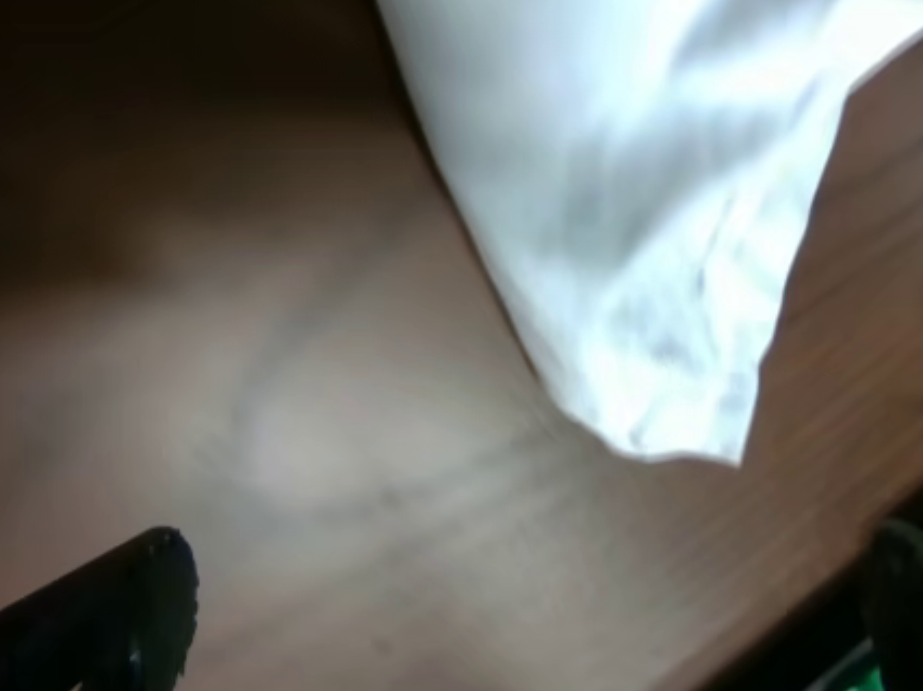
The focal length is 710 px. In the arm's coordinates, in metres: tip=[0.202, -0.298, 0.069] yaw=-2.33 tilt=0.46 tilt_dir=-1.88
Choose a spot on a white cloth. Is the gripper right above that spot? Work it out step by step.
White cloth: at (635, 55)
Where the gripper would land: (373, 376)
Offset right in the picture ≈ 0.066 m
Offset up in the picture ≈ 0.073 m
Picture right, in the arm's axes = (cos(yaw), sin(yaw)) = (cos(-2.33), sin(-2.33)) = (-0.688, -0.725)
Picture up, in the arm's axes = (-sin(yaw), cos(yaw)) = (0.725, -0.688)
Move = offset right × picture right + offset up × picture up = 0.066 × (-0.688, -0.725) + 0.073 × (0.725, -0.688) = (0.008, -0.098) m
New position = tip + move = (0.202, -0.298) + (0.008, -0.098) = (0.210, -0.396) m
Distance to move = √(0.008² + (-0.098)²) = 0.098 m
Lined up (within 0.02 m)? 0.098 ≥ 0.02, so no
